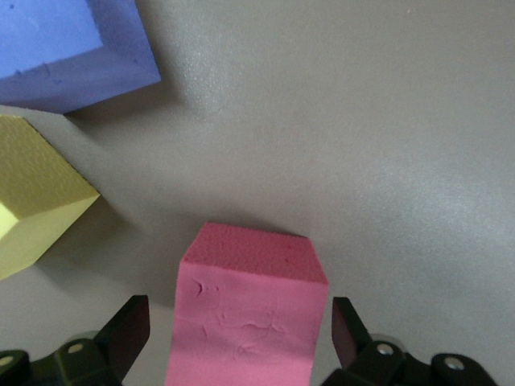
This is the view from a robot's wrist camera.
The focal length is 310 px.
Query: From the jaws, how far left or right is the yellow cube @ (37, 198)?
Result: 86 millimetres to the left
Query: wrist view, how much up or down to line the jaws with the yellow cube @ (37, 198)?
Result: 64 millimetres up
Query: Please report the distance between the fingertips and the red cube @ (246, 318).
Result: about 45 millimetres
